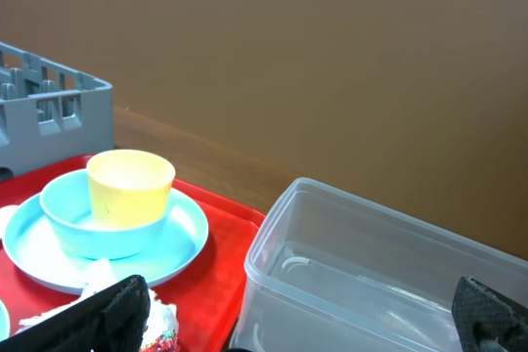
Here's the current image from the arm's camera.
Estimate how much forward motion is left before the fingertips come level with the cup at column 131, row 174. Answer in m. Leave out the unit.
Answer: 0.206
I need to line up with the plate at column 53, row 267. How far sideways (m)?
Answer: left by 0.222
Would you say the cup at column 131, row 174 is left or right of the gripper?
Answer: left
Would the plate at column 53, row 267 remain out ahead of the end effector after it moves 0.062 metres forward? True or false?
Answer: True.
